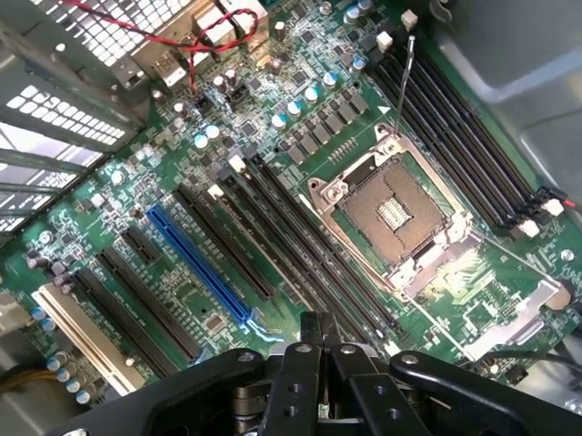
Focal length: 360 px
Please compare the surface at (426, 359) and the surface at (496, 69) and say which is nearer to the camera.
=> The surface at (426, 359).
Please compare the surface at (566, 116) and the surface at (446, 74) and say which is nearer to the camera.
=> The surface at (566, 116).
Along the viewing direction, how far away is the surface at (193, 34) in inches?
=> ~8.2 inches.
Depth to the surface at (23, 371), please. Give it in inches.
=> ~8.3 inches.
Q: distance between the surface at (23, 371) and the surface at (193, 34) in inches?
=> ~8.8 inches.
Checking: how far is the surface at (581, 182) from my camera right now in inches?
=> ~8.2 inches.
Measure how far the surface at (581, 182) and the surface at (426, 359) are from each other. Give it in inches.
=> ~7.1 inches.
